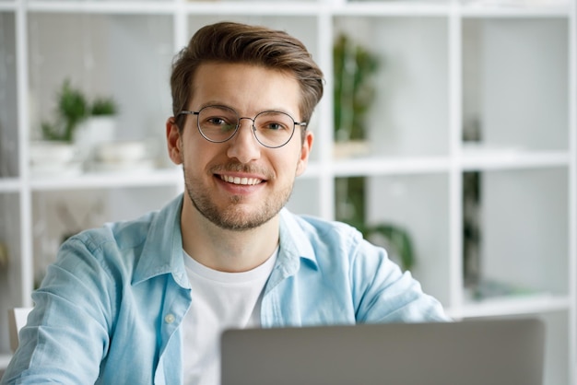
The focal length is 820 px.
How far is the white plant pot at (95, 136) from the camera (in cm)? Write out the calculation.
Edge pixels: (76, 147), (115, 117)
True size ~ 17.6 cm
Apparent size = sqrt((115 - 76)**2 + (147 - 117)**2) = 49 px
Distance from the camera = focal length * true size / apparent size = 820 * 17.6 / 49 = 294.5 cm
